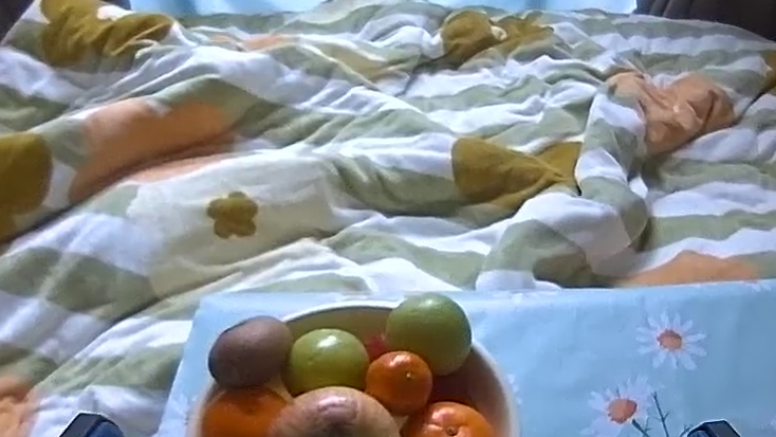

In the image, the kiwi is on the left.
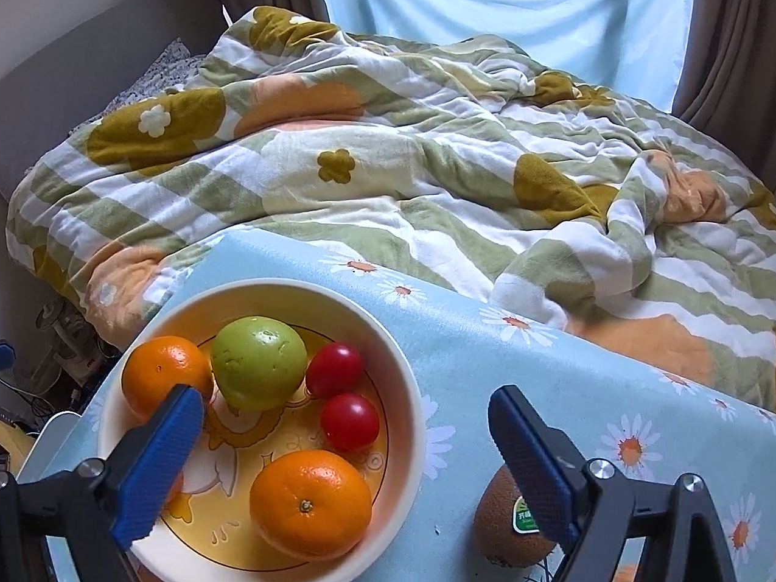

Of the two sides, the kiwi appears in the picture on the right.
